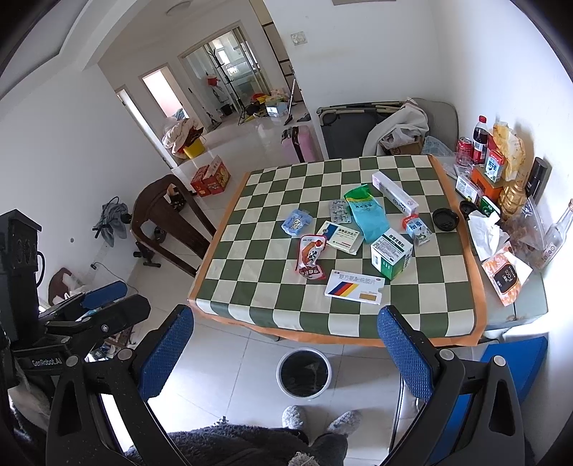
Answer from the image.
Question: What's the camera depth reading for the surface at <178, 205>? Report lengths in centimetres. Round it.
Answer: Around 250 cm

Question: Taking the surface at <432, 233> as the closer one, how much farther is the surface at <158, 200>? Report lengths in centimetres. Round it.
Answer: Around 49 cm

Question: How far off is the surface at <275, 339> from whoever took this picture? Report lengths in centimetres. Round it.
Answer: Around 124 cm

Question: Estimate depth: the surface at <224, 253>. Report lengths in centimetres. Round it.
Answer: Around 79 cm

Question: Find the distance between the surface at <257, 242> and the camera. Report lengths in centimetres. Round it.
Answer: Around 77 cm

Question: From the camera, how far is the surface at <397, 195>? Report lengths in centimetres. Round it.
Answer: Around 62 cm

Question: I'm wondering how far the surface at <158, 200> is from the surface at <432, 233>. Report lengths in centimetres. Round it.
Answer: Around 125 cm

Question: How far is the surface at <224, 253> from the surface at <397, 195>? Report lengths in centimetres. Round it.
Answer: Around 63 cm

